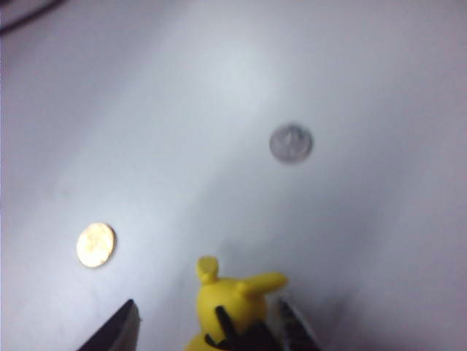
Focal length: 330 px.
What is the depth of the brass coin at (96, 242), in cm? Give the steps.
Actual size ≈ 2.2 cm
Edges: (96, 222), (96, 268)
Size in pixels = 268 - 222 = 46 px
Depth = focal length * actual size / size in pixels = 330 * 2.2 / 46 = 15.8 cm
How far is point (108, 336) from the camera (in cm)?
8.0
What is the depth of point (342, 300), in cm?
12.0
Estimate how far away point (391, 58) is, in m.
0.15
